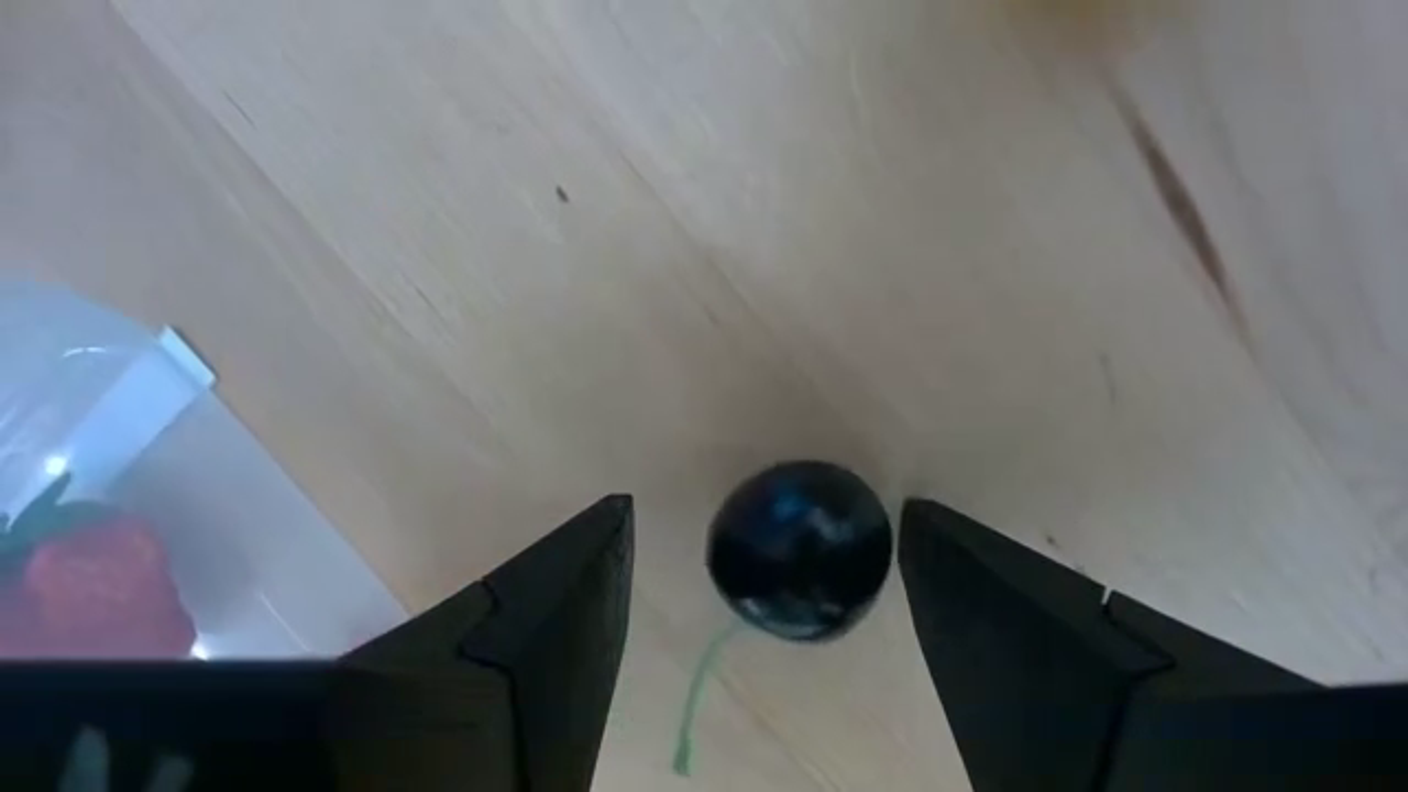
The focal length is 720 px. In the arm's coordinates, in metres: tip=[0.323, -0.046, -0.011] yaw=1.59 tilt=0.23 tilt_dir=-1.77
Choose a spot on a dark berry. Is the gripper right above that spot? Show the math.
Dark berry: at (801, 548)
Spot straight below the gripper: (776, 526)
Error right in the picture ≈ 0.006 m
Error up in the picture ≈ 0.007 m (measured in the arm's xy plane; from this camera angle, the point appears below the landing spot)
Picture right, in the arm's axes = (cos(yaw), sin(yaw)) = (cos(1.59), sin(1.59)) = (-0.019, 1.000)
Picture up, in the arm's axes = (-sin(yaw), cos(yaw)) = (-1.000, -0.019)
Move = error right * picture right + error up * picture up = 0.006 * (-0.019, 1.000) + 0.007 * (-1.000, -0.019) = (-0.007, 0.006) m
Target = tip + move = (0.323, -0.046) + (-0.007, 0.006) = (0.316, -0.040) m
Distance to move = sqrt((-0.007)^2 + 0.006^2) = 0.009 m
Lined up (within 0.02 m)? 0.009 < 0.02, so yes
